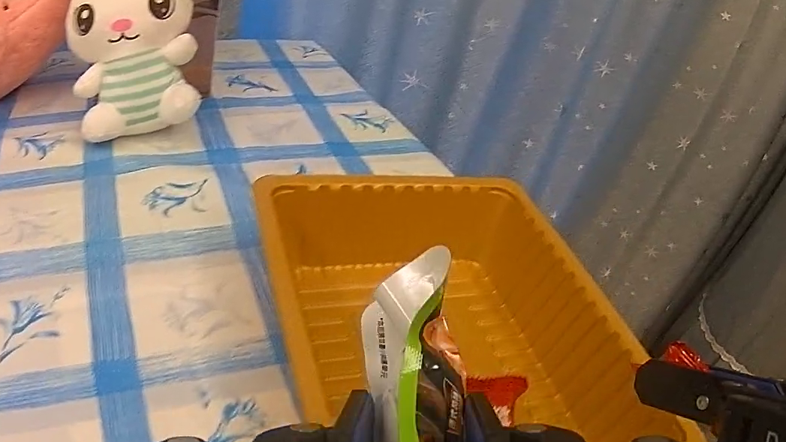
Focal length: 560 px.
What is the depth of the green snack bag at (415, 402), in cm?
14.6
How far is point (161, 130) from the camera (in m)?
0.498
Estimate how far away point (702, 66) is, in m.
0.987
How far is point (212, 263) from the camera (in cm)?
39.1
